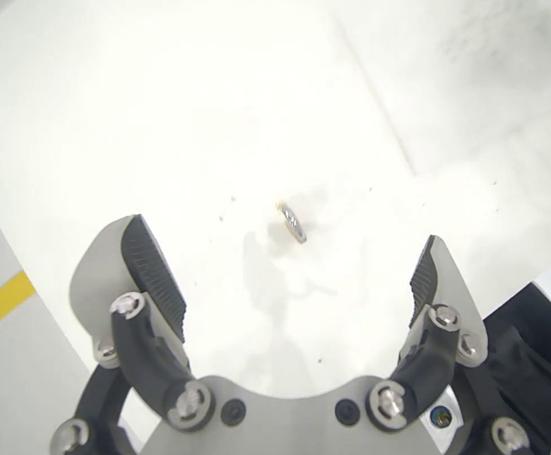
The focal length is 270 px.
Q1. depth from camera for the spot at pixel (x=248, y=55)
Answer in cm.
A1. ~28.7 cm.

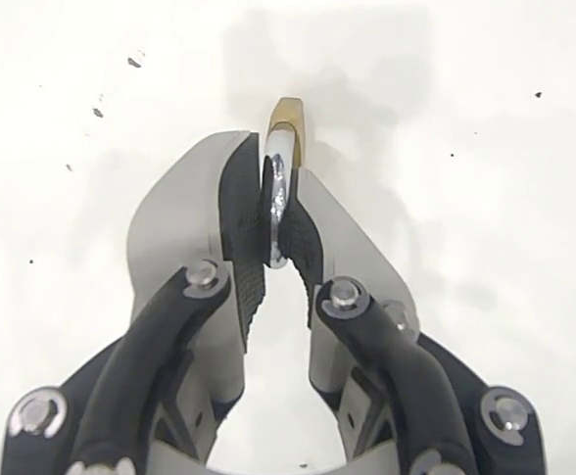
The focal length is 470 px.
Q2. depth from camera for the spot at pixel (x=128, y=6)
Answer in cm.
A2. ~15.9 cm.

